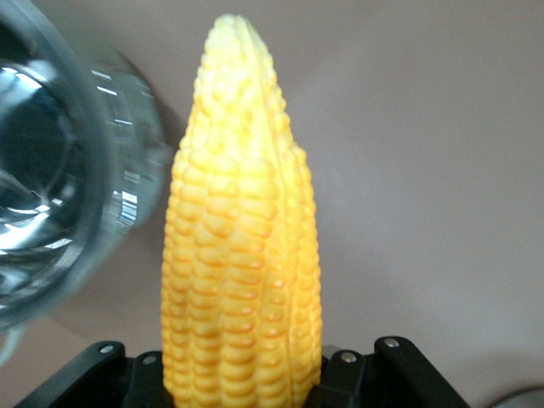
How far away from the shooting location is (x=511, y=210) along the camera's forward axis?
1.308 feet

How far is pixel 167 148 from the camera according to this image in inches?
12.71

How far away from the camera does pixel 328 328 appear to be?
1.348 feet

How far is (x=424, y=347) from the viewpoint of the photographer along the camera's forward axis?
1.450 ft

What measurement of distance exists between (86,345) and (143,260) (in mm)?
126

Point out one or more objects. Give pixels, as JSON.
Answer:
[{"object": "pot", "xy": [51, 170]}]

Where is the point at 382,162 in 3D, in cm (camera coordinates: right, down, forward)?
(11.9, -4.6, 35.8)

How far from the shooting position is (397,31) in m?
0.321

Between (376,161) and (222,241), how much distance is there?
0.301 m

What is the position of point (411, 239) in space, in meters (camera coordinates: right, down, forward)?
(0.164, 0.040, 0.391)

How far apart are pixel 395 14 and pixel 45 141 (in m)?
0.323

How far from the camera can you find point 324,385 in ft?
0.304

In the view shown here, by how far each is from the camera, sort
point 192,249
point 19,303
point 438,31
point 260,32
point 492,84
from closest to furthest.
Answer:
point 192,249 < point 19,303 < point 260,32 < point 438,31 < point 492,84

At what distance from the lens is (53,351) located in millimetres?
369

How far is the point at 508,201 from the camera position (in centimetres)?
39.4

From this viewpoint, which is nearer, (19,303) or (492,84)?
(19,303)

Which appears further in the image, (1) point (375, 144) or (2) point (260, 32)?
(1) point (375, 144)

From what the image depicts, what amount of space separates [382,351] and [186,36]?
299 millimetres
